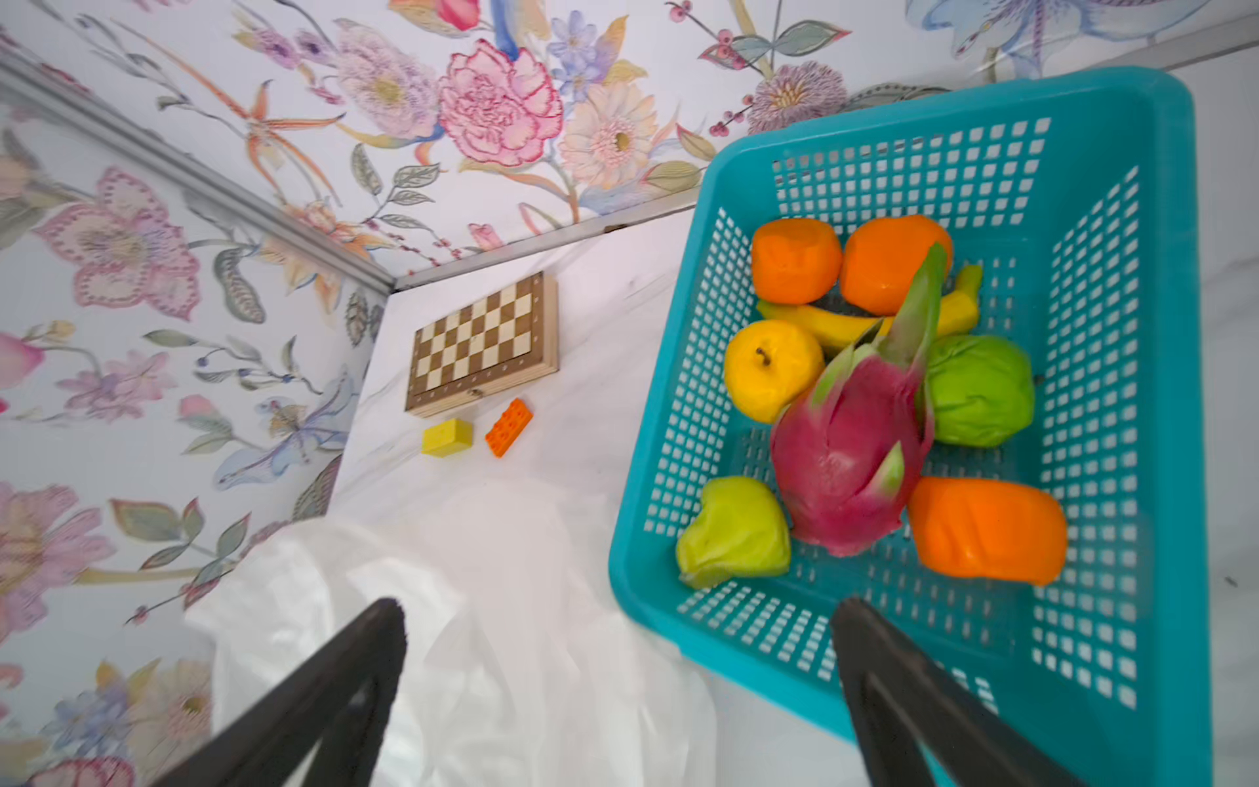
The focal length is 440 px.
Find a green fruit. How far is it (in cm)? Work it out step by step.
Position in the image: (736, 542)
Edges: (679, 538), (785, 520)
Span in pixels = √((785 - 679)² + (538 - 520)²) = 108 px
Physical span ≈ 7.5 cm
Distance = focal length × physical span / span in pixels = 440 × 7.5 / 108 = 30.6 cm
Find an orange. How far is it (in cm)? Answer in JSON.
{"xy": [889, 244], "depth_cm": 32.7}
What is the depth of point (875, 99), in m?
0.42
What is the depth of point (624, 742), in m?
0.23
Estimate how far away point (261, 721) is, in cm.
6.3
